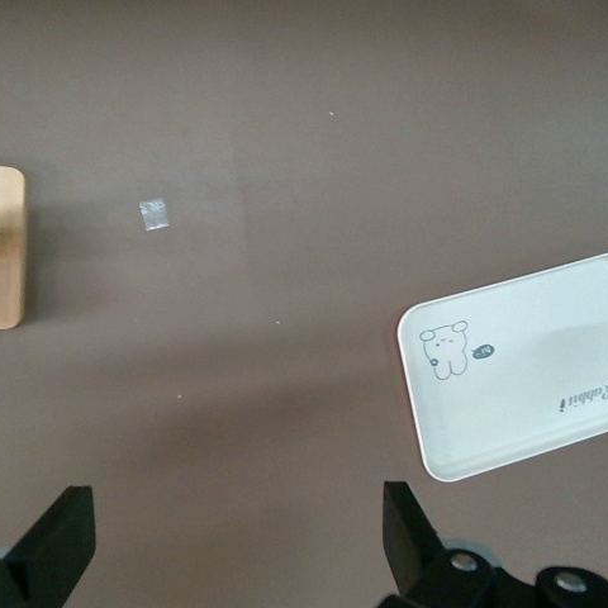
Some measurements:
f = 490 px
The lateral move that lines the hand up with the small pale scrap is 11.3 cm left.
From the hand camera's perspective, the small pale scrap is offset from the gripper centerline by 13.5 cm up.
